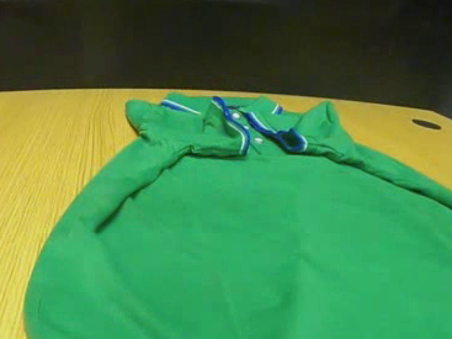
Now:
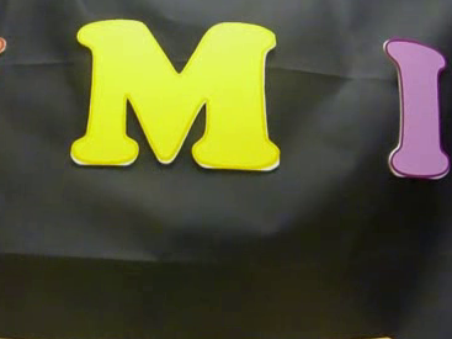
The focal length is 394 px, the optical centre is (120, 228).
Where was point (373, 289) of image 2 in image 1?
[418, 66]
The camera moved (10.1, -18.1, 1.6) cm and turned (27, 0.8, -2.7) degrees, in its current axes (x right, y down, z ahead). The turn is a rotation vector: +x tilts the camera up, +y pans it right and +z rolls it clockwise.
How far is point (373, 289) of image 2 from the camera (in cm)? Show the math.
In image 1: (418, 66)
Lens distortion: too large to triangulate
Depth ≈ 66.2 cm
